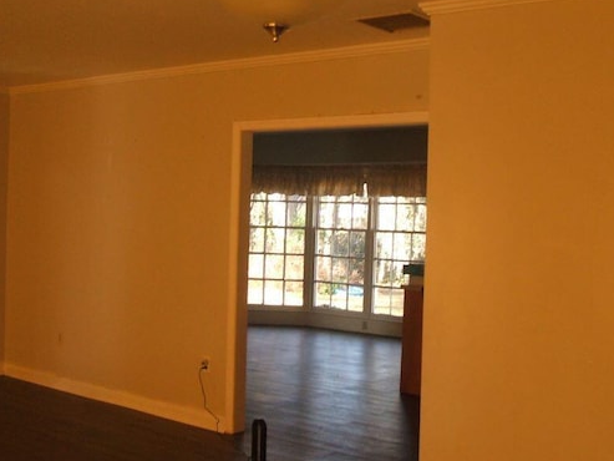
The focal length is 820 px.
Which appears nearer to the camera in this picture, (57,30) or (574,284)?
(574,284)

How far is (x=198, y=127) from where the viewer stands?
567cm

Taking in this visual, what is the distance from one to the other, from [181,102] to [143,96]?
0.39 m

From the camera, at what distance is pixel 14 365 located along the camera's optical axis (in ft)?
23.1

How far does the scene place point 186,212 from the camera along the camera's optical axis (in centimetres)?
575

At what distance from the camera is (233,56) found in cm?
530

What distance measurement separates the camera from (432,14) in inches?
151

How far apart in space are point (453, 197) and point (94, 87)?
3583 millimetres

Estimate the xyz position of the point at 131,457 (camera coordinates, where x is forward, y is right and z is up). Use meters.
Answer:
(4.84, -1.04, -1.34)

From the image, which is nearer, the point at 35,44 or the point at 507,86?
the point at 507,86

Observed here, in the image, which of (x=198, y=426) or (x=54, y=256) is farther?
(x=54, y=256)

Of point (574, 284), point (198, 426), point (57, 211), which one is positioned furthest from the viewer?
point (57, 211)

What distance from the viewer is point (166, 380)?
5.86 m

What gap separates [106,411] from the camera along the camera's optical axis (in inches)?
233

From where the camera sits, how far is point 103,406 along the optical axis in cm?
606

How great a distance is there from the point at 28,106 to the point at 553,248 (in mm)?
4950

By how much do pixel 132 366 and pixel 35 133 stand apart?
2.21 meters

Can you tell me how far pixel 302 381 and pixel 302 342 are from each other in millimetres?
2349

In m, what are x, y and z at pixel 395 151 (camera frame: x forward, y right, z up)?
(9.88, 1.06, 0.95)

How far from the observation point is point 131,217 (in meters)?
6.10

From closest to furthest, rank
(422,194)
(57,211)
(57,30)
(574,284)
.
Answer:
(574,284)
(57,30)
(57,211)
(422,194)

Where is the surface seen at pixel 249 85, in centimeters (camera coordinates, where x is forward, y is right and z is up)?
(538, -37, 95)

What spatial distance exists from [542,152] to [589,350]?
861 millimetres
